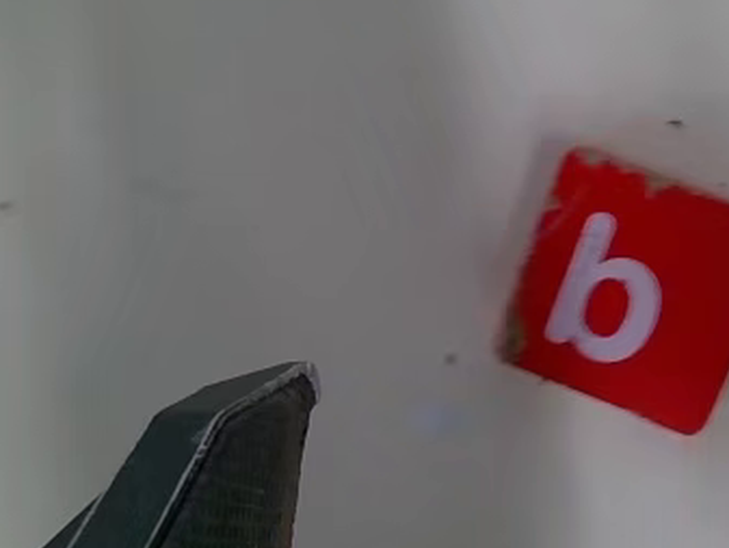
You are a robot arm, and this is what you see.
Between the spot at pixel (660, 87) and the spot at pixel (708, 462), how far is it, in millimeters? -> 56 mm
In this photo, does the spot at pixel (271, 458) lie less than 160 mm from the point the shot was taken from? -> yes
What's the range from the camera to the spot at pixel (660, 87), in millimeters? -> 122 mm
In the actual world, the spot at pixel (122, 178) is how far from the spot at pixel (505, 412), in millimeters? -> 70 mm
How far does the spot at pixel (708, 462) lie from the point of view of this shot, in millimeters? -> 122 mm
Checking: how far is the spot at pixel (626, 3) from my camera right now, in millimeters? -> 124 mm
What's the straight distance from the spot at pixel (626, 3) over to the spot at pixel (414, 79), in millimeters? -> 33 mm
How far does the spot at pixel (414, 79) lie from the point of view of this shot, in millimeters? -> 130 mm
